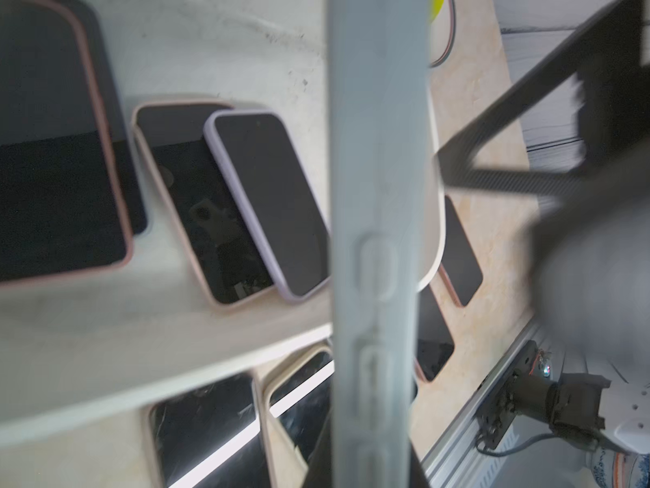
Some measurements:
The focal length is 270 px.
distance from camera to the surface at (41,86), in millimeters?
The depth is 185 millimeters.
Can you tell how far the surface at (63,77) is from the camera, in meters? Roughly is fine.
The depth is 0.19 meters.
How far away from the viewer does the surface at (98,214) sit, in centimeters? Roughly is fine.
Its depth is about 19 centimeters.
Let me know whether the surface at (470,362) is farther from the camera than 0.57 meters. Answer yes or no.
no
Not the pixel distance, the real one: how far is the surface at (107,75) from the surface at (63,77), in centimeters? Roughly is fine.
About 2 centimeters.
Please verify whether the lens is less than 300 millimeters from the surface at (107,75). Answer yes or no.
yes
